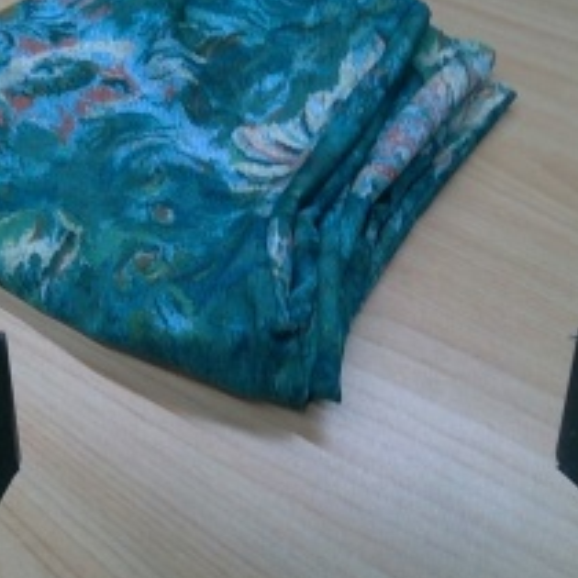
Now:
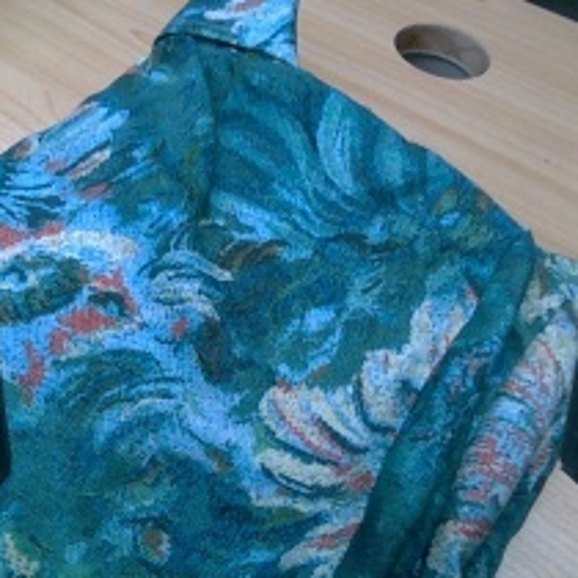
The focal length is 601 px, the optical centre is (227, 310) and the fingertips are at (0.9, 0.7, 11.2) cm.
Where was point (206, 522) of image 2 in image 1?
[198, 200]
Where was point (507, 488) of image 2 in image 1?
[408, 150]
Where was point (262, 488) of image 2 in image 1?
[238, 182]
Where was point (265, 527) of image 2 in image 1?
[241, 201]
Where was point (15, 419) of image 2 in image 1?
[55, 154]
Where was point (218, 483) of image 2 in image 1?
[205, 178]
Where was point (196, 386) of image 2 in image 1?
[185, 128]
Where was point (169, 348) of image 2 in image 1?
[163, 108]
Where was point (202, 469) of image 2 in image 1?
[192, 171]
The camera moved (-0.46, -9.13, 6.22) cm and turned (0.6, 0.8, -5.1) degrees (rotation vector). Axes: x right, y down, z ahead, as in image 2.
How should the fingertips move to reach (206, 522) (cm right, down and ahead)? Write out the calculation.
In image 1: (198, 200)
Lens distortion: small
Corrected for the turn = (198, 200) rotated by (-0.6, -0.8, 5.1) degrees = (199, 204)
Parallax in y = 204 - 522 = -318 px
Pixels from centre = 204 - 310 = -106 px
Depth = (focal length * move down - pixels from centre * move ahead) / parallax = (601 * (-9.13) - (-106) * 6.22) / (-318) = (-5487.13 - (-659.32)) / (-318) = -4827.81 / (-318) = 15.2 cm
Right of the camera = (x - centre x) * depth / focal length = (206 - 227) * 15.2 / 601 = -0.5 cm
Down from the camera = (y - centre y) * depth / focal length = (522 - 310) * 15.2 / 601 = 5.4 cm
Offset = (right, down, depth) - fingertips = (-0.5, 5.4, 15.2) - (0.9, 0.7, 11.2) = (-1.4, 4.7, 4.0) cm
Would closing now pinch that exact spot? no
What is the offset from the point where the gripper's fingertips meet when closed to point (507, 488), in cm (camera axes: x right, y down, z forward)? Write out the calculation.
In image 1: (408, 150)
Lens distortion: small
Corrected for the turn = (408, 150) rotated by (-0.6, -0.8, 5.1) degrees = (412, 174)
Parallax in y = 174 - 488 = -314 px
Pixels from centre = 174 - 310 = -136 px
Depth = (focal length * move down - pixels from centre * move ahead) / parallax = (601 * (-9.13) - (-136) * 6.22) / (-314) = (-5487.13 - (-845.92)) / (-314) = -4641.21 / (-314) = 14.8 cm
Right of the camera = (x - centre x) * depth / focal length = (507 - 227) * 14.8 / 601 = 6.9 cm
Down from the camera = (y - centre y) * depth / focal length = (488 - 310) * 14.8 / 601 = 4.4 cm
Offset = (right, down, depth) - fingertips = (6.9, 4.4, 14.8) - (0.9, 0.7, 11.2) = (6.0, 3.7, 3.6) cm
Would closing now pinch that exact spot? no
